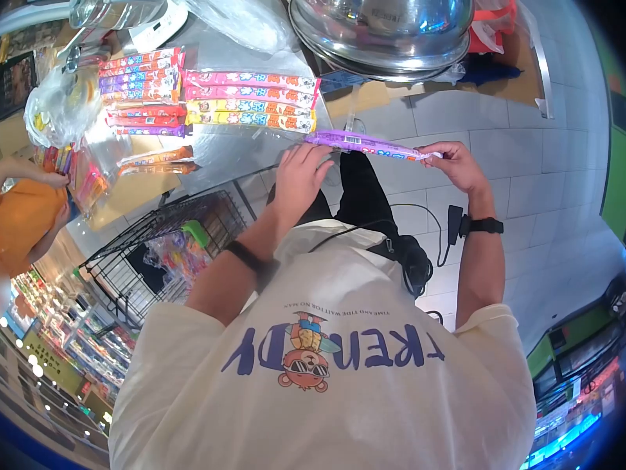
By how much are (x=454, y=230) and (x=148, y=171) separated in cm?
73.0

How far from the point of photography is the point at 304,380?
0.635 ft

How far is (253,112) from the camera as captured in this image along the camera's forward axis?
1.343 feet

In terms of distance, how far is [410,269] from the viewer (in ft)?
1.563

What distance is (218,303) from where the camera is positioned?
306 mm

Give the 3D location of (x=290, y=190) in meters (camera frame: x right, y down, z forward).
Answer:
(-0.037, -0.076, 0.402)

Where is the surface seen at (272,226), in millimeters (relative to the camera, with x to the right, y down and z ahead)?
(-67, -14, 403)

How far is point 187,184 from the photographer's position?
0.549 m

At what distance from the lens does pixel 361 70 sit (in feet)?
1.032

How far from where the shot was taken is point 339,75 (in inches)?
17.19

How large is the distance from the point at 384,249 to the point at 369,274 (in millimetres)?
121

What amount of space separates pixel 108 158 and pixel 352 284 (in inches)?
30.26

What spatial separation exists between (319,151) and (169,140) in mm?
384

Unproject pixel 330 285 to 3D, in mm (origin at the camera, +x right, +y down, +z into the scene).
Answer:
(24, 68, 321)

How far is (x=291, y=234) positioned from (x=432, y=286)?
184.2 cm

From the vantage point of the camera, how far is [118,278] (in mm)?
908

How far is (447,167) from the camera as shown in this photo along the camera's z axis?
0.392m

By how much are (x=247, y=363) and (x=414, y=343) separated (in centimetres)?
17.8
